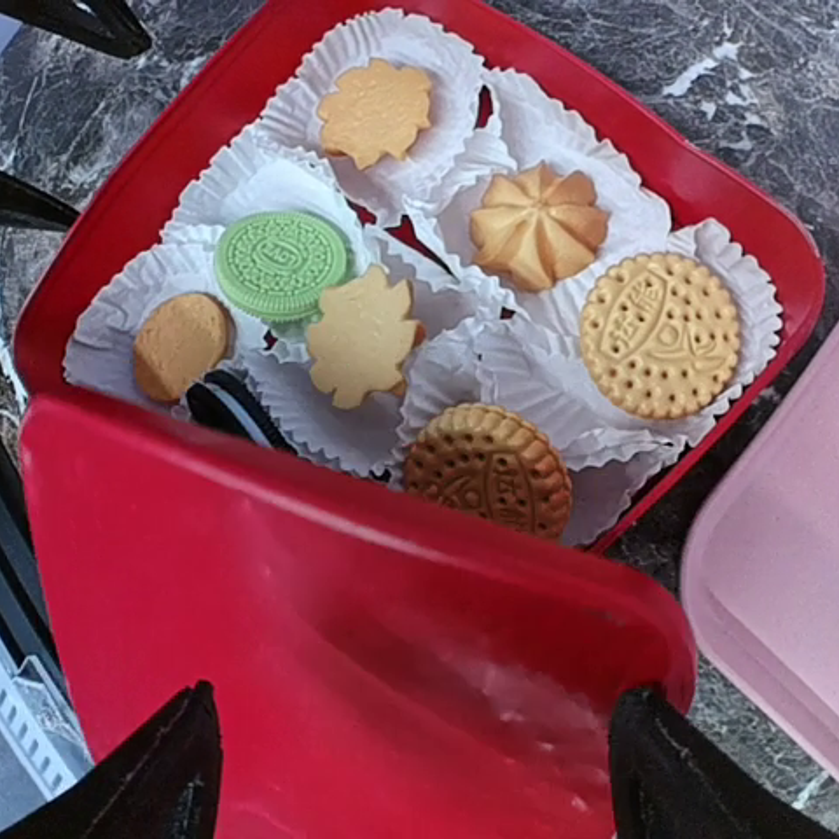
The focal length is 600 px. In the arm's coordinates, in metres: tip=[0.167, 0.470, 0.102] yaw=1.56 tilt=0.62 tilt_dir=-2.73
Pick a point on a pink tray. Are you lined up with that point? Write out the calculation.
Pink tray: pixel (797, 598)
Where the gripper would land if lowered straight down: (433, 702)
Offset right in the picture ≈ 0.094 m
Offset up in the picture ≈ 0.004 m
Picture right, in the arm's axes = (cos(yaw), sin(yaw)) = (cos(1.56), sin(1.56)) = (0.011, 1.000)
Picture up, in the arm's axes = (-sin(yaw), cos(yaw)) = (-1.000, 0.011)
Move = offset right × picture right + offset up × picture up = 0.094 × (0.011, 1.000) + 0.004 × (-1.000, 0.011) = (-0.003, 0.094) m
Target = tip + move = (0.167, 0.470) + (-0.003, 0.094) = (0.164, 0.564) m
Length of the move = √((-0.003)² + 0.094²) = 0.094 m
Lined up (within 0.02 m)? 0.094 ≥ 0.02, so no
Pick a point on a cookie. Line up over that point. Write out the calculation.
Cookie: pixel (661, 322)
Where the gripper would land if lowered straight down: (433, 702)
Offset right in the picture ≈ 0.051 m
Offset up in the picture ≈ 0.086 m
Picture right, in the arm's axes = (cos(yaw), sin(yaw)) = (cos(1.56), sin(1.56)) = (0.011, 1.000)
Picture up, in the arm's axes = (-sin(yaw), cos(yaw)) = (-1.000, 0.011)
Move = offset right × picture right + offset up × picture up = 0.051 × (0.011, 1.000) + 0.086 × (-1.000, 0.011) = (-0.085, 0.052) m
Target = tip + move = (0.167, 0.470) + (-0.085, 0.052) = (0.082, 0.522) m
Length of the move = √((-0.085)² + 0.052²) = 0.100 m
Lined up before the move (within 0.02 m)? 0.100 ≥ 0.02, so no
